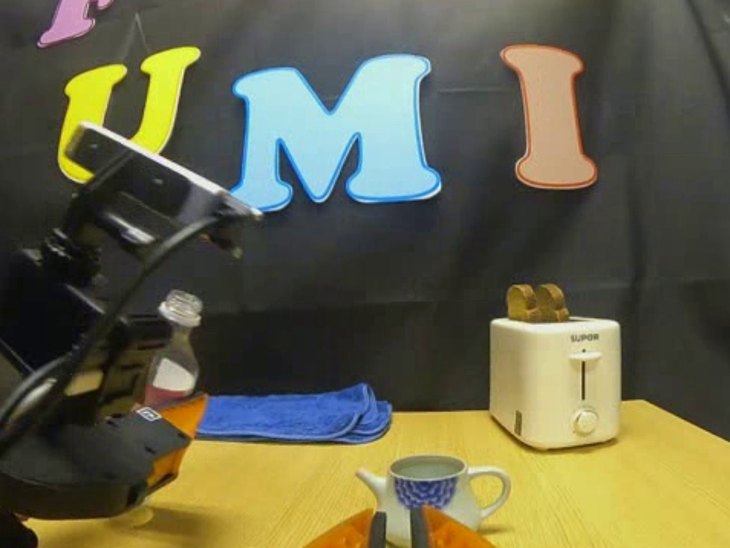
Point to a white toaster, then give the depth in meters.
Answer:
(553,400), 0.482 meters

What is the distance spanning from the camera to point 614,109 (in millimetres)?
744

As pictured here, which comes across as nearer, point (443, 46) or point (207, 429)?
point (207, 429)

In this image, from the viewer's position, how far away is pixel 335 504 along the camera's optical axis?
0.376 metres

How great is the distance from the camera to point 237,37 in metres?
0.819

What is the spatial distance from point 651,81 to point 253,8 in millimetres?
787

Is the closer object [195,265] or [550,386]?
[550,386]

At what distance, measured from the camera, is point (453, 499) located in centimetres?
29.2

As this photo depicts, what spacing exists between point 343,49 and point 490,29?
27.6 centimetres

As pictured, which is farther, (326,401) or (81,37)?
(81,37)

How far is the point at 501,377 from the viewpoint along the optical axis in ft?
1.993

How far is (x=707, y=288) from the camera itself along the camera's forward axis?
63.3cm

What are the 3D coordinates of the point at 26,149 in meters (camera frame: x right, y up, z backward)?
(-0.702, 0.304, -0.796)

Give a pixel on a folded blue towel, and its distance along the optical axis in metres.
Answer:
[299,412], 0.637 metres

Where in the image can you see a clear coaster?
(140, 516)

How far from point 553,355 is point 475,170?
1.276 ft

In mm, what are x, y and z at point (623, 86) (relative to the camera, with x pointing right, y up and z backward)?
(467, 401, -741)

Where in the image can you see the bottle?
[173, 348]

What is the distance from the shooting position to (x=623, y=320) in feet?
2.316

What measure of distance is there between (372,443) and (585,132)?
66.1 cm

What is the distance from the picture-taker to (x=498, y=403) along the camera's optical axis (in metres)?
0.613
